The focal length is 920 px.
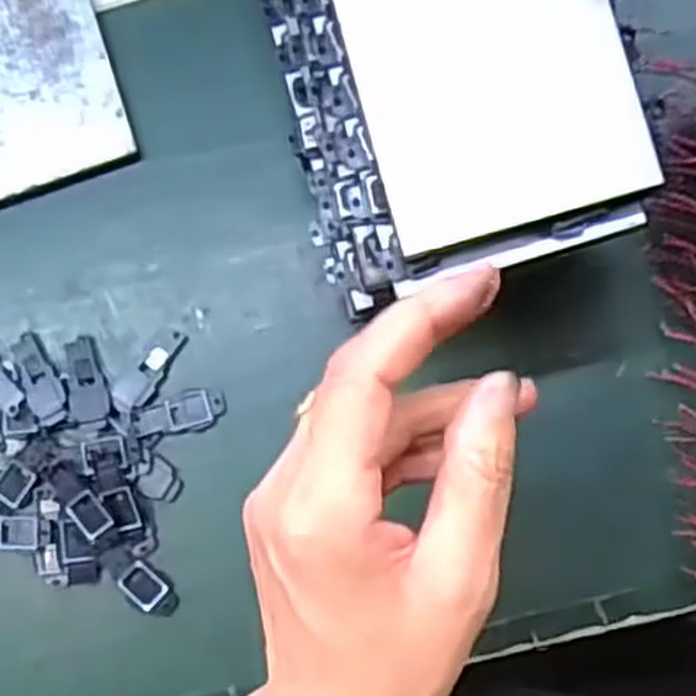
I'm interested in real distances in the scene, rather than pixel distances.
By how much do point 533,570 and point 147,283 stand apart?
0.196 meters

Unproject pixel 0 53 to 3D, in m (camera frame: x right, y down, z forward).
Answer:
(-0.147, -0.123, 0.396)

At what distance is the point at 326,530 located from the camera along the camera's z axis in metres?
0.229

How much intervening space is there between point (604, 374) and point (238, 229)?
0.161 m

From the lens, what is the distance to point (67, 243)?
387mm

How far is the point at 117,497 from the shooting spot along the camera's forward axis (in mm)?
363

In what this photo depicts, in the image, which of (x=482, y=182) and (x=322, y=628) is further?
(x=482, y=182)

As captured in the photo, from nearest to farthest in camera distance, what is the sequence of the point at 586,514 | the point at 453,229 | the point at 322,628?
the point at 322,628
the point at 453,229
the point at 586,514

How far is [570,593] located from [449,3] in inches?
8.57

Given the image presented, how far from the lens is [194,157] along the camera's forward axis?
39.2 centimetres

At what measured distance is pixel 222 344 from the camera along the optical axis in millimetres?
377

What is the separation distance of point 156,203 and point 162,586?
0.159 meters

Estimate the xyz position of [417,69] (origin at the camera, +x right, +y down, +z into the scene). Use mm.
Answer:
(21, -86, 297)

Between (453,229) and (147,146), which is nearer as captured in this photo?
(453,229)

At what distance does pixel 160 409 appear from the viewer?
0.372 meters

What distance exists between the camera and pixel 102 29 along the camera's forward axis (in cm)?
39.6

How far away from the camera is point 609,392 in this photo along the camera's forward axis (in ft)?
1.204

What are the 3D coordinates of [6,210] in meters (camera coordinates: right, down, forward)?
(-0.145, -0.057, 0.392)

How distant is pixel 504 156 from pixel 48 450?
21.1 cm

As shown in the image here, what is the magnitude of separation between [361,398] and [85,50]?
0.240 meters

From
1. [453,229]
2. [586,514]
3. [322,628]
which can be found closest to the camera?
[322,628]

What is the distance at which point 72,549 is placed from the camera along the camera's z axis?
362 millimetres
